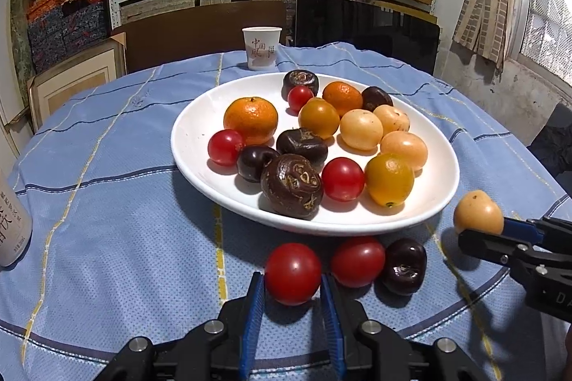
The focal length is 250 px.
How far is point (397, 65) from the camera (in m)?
0.51
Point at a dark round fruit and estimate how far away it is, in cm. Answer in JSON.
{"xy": [255, 156], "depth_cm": 16.2}
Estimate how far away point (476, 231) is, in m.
0.13
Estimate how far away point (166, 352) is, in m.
0.07
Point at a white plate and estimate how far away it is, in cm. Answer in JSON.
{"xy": [434, 188], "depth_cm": 17.9}
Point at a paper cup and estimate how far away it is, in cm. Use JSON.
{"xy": [262, 41], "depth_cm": 36.1}
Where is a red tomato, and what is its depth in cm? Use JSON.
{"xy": [293, 269], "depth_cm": 11.3}
